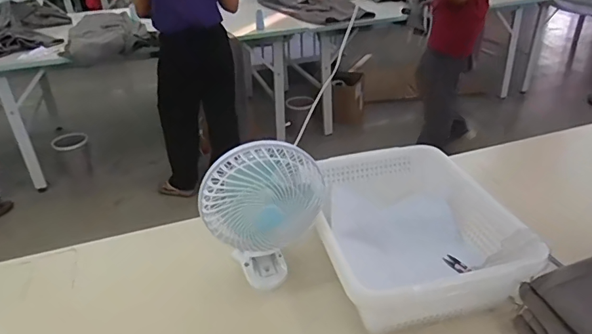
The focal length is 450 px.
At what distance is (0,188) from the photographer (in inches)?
86.90

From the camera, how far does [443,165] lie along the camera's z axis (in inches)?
38.10

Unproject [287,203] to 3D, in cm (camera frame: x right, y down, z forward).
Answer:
(-1.4, 6.0, 73.3)

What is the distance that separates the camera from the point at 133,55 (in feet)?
6.904

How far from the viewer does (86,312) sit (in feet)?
3.040

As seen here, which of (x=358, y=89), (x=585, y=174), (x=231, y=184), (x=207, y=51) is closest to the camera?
(x=231, y=184)

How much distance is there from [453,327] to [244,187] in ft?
1.391

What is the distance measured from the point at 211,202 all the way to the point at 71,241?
5.332 ft

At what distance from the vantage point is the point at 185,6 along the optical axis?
1.889 meters

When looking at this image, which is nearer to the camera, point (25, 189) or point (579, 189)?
point (579, 189)

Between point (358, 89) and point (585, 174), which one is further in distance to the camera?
point (358, 89)

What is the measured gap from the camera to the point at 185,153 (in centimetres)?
230.8

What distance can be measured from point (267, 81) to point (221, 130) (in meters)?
0.734

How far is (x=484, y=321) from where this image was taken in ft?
2.501

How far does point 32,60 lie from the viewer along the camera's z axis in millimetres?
2076

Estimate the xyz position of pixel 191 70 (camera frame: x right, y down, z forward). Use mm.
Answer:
(-479, -443, 2082)

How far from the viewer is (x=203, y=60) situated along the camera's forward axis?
205.4cm

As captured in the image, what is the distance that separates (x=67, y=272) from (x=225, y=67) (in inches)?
52.84

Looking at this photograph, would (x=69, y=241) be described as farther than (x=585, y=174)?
Yes

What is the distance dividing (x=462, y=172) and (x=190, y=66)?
1474 millimetres

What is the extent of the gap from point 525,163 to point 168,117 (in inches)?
63.21

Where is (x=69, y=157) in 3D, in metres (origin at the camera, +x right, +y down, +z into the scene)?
(-1.216, -0.049, 2.437)

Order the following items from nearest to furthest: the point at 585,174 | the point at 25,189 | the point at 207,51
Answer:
the point at 585,174 < the point at 207,51 < the point at 25,189
